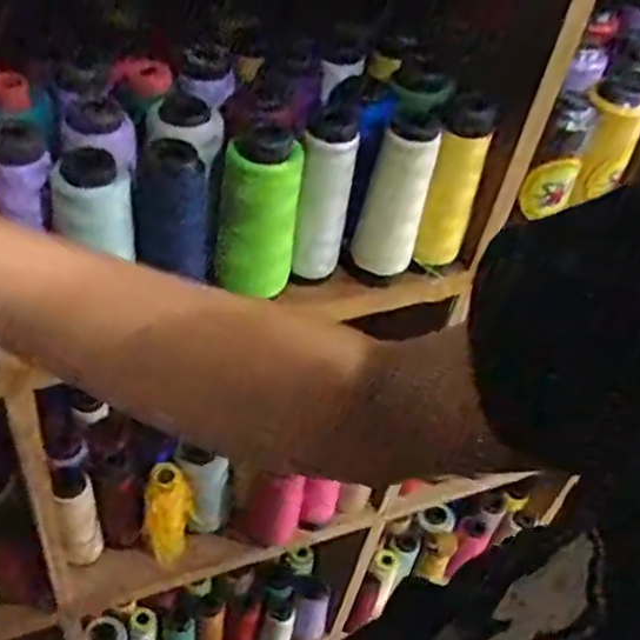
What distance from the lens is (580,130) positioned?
54.8 cm

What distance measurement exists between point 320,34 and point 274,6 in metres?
0.036

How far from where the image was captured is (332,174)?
0.506 metres

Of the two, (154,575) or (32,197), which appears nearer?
(32,197)

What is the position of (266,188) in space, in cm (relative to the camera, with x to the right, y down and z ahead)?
(-3.3, -7.3, 46.7)

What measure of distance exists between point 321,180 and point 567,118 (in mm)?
163

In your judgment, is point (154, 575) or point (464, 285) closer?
point (464, 285)

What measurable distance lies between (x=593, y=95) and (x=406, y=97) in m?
0.125

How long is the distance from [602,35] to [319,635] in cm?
73.8

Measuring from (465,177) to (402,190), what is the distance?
0.044 metres

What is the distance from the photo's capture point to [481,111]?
514 millimetres

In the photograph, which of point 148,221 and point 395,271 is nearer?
point 148,221

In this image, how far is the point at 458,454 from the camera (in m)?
0.370

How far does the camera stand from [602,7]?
0.654m

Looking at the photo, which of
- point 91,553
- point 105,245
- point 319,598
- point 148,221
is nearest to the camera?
point 105,245

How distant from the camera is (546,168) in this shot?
1.831 ft

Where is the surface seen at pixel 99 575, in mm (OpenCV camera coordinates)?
(-207, 239, 680)

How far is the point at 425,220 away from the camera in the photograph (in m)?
0.561

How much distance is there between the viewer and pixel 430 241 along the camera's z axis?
0.569 m

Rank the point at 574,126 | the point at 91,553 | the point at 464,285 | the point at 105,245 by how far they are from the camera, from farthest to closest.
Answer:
the point at 91,553, the point at 464,285, the point at 574,126, the point at 105,245

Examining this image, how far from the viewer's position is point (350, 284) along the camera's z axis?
1.852ft

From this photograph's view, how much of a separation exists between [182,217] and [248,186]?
0.050 meters

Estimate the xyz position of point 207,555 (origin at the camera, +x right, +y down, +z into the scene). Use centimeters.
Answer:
(-11.0, 23.2, 72.7)
